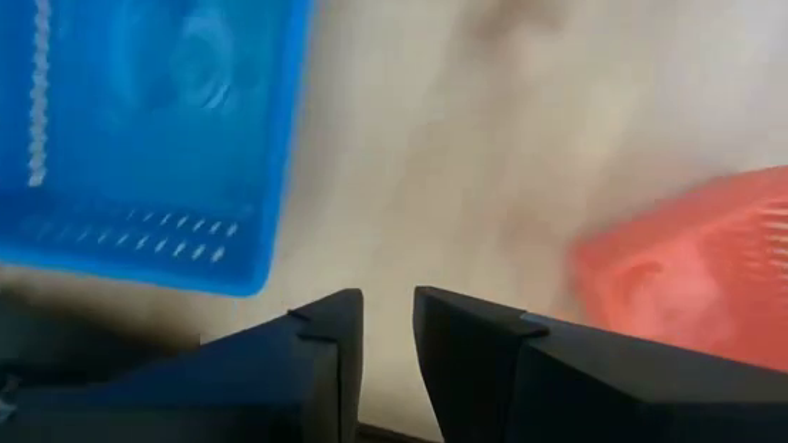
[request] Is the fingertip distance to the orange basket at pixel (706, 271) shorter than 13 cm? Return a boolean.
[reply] False
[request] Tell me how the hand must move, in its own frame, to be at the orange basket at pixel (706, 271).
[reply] Right by 18.3 cm, down by 4.6 cm, forward by 12.3 cm
